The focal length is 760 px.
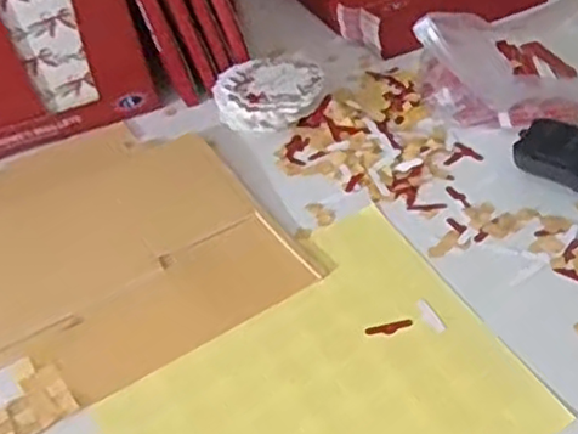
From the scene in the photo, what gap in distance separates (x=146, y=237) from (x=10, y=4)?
187mm

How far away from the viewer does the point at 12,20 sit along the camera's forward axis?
1.970 ft

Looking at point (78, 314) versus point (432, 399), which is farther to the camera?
point (78, 314)

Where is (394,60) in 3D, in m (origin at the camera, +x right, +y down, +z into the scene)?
(0.097, -0.140, 0.688)

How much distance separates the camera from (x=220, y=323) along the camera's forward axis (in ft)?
1.616

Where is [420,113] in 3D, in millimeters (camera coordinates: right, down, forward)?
(110, -84, 620)

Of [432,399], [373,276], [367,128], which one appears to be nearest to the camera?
[432,399]

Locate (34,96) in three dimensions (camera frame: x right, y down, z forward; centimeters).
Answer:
(-17.9, -8.8, 63.9)

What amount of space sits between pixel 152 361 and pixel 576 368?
25.1 centimetres

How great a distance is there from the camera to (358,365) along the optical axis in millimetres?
455

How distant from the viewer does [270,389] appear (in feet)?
1.474

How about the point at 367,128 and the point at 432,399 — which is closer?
the point at 432,399

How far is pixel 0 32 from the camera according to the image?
0.603 metres

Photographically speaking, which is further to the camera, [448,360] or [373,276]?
[373,276]

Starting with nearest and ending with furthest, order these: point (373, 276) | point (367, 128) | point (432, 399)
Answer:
point (432, 399), point (373, 276), point (367, 128)

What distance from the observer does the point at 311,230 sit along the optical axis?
54.6cm

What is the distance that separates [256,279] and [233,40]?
9.42 inches

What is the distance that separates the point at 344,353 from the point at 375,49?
0.338m

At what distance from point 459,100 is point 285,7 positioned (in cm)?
23.5

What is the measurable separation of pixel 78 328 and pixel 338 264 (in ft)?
0.530

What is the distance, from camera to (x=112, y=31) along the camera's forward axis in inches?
24.78

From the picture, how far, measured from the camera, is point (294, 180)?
58.7 centimetres

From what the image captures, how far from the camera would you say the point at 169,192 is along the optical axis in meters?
0.584
